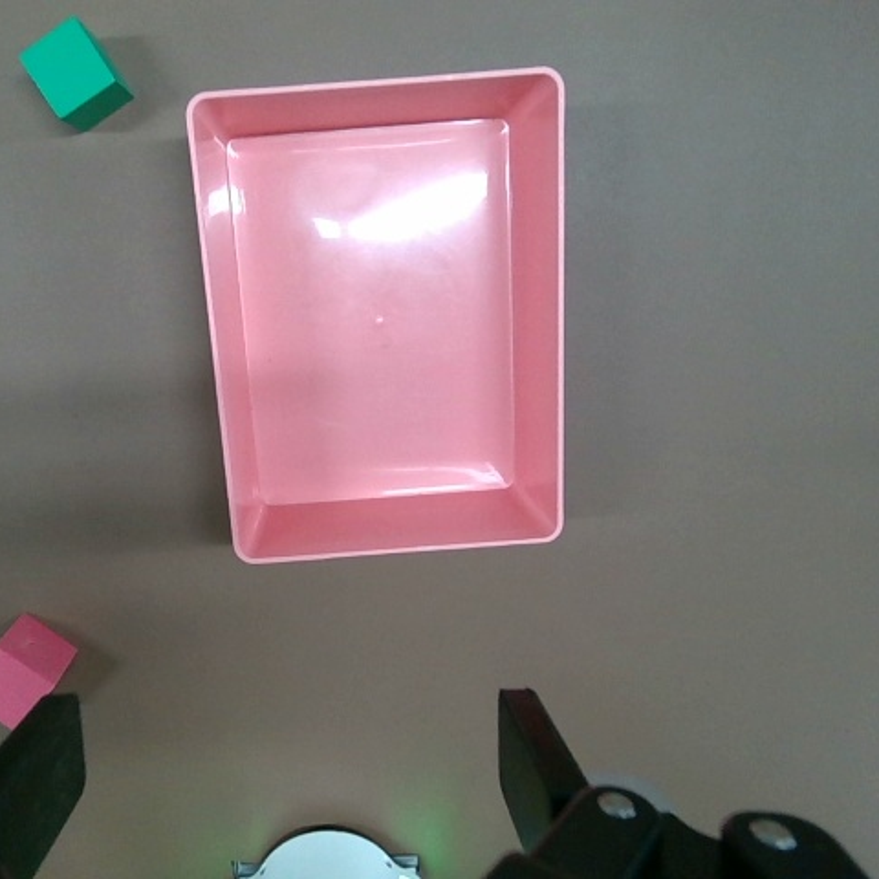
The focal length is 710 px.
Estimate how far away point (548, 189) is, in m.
0.476
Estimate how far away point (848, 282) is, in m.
0.566
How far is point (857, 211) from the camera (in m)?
0.552
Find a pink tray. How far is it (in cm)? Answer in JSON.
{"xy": [379, 218], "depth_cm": 55.3}
